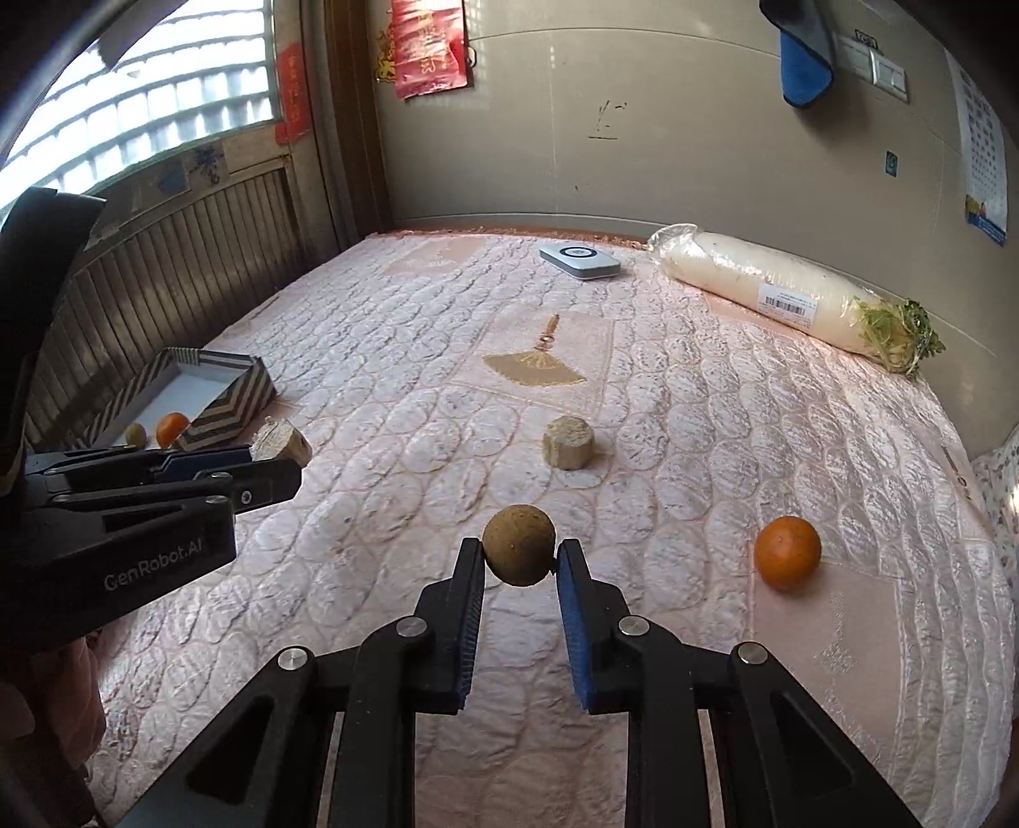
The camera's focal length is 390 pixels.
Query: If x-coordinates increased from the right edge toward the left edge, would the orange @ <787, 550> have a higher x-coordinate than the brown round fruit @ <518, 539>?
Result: No
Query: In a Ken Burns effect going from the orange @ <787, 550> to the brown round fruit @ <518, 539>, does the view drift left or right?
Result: Left
